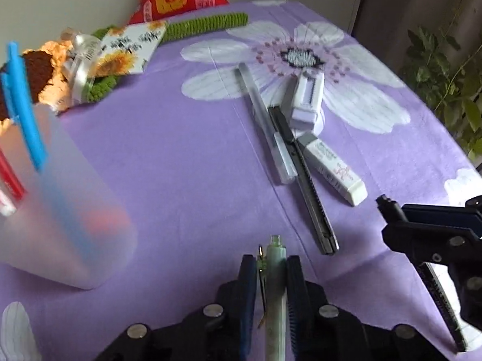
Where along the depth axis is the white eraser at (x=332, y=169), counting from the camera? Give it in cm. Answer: 17.0 centimeters
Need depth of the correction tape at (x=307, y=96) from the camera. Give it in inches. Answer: 7.9 inches
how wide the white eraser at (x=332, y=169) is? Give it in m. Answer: 0.019 meters
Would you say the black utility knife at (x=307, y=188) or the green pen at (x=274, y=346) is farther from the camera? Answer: the black utility knife
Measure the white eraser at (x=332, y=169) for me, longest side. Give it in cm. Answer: 6.7 centimeters
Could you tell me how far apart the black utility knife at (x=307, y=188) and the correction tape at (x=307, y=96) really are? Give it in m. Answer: 0.088 meters
